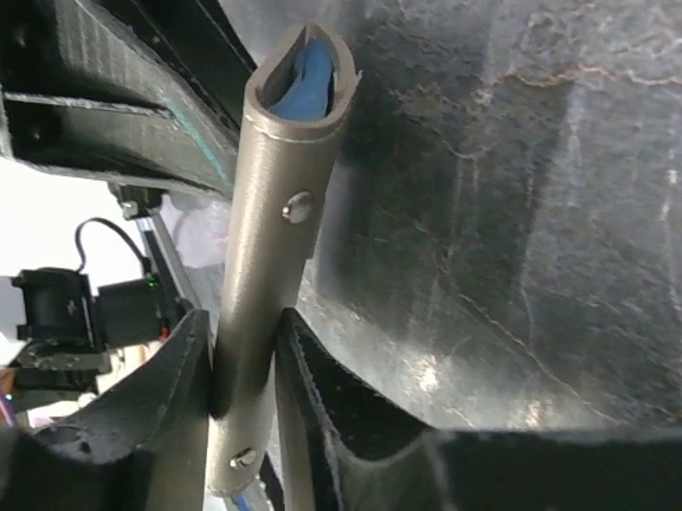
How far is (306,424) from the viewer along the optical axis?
7.8cm

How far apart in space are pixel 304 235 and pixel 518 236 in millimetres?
40

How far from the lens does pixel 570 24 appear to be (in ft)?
0.324

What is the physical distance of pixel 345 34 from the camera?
0.163m

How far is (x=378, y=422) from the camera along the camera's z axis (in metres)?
0.080

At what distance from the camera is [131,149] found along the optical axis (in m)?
0.173

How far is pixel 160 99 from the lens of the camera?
0.160 m

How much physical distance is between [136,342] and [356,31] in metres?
0.435

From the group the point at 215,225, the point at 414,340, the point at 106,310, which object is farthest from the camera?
the point at 106,310

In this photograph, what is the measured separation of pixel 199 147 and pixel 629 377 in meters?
0.118

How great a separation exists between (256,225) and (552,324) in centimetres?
5.6

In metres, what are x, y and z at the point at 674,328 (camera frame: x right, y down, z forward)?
(0.047, 0.010, 0.093)

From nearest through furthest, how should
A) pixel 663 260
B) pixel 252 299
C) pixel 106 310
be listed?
pixel 663 260, pixel 252 299, pixel 106 310

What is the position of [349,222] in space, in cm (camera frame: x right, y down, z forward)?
(0.2, -1.0, 18.3)

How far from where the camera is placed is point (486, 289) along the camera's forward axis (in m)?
0.130

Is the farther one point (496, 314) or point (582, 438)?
point (496, 314)

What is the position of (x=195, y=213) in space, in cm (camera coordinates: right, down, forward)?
(-10.1, -2.9, 40.5)

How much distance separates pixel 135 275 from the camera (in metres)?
0.661

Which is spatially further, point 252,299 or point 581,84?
point 252,299

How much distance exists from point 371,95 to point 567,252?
71 millimetres

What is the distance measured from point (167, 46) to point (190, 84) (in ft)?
0.038

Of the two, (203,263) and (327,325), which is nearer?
(327,325)

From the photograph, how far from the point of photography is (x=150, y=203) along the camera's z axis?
1.596 feet
